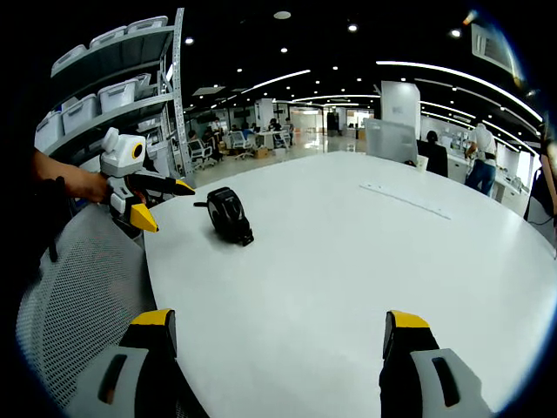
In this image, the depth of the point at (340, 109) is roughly 15.9 feet.
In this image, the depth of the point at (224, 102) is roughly 15.6 feet.
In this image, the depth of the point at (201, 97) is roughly 14.7 feet.
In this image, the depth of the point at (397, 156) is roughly 3.4 feet.
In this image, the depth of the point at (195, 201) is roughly 1.6 feet.
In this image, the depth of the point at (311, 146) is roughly 15.6 feet.
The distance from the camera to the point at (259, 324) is 0.6 feet.
